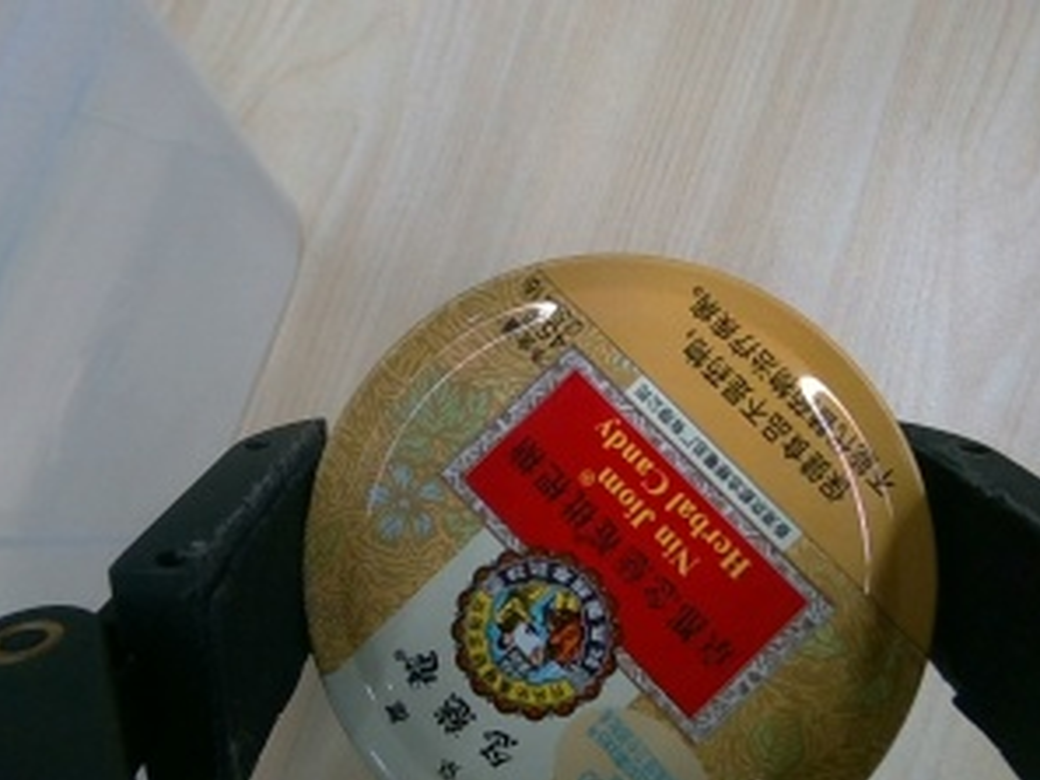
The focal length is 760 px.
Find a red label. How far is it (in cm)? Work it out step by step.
Pixel: (579, 484)
Opposite edges: (515, 425), (750, 660)
Apparent size = √((750 - 515)² + (660 - 425)²) = 332 px
Physical size ≈ 3.4 cm
Distance from the camera = focal length · physical size / apparent size = 760 · 3.4 / 332 = 7.8 cm
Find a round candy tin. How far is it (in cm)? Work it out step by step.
Pixel: (621, 571)
Opposite edges: (309, 547), (929, 547)
Apparent size = 929 - 309 = 620 px
Physical size ≈ 6.6 cm
Distance from the camera = focal length · physical size / apparent size = 760 · 6.6 / 620 = 8.1 cm
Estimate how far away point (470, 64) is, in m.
0.193
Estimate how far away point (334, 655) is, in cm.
8.1
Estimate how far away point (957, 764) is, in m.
0.167
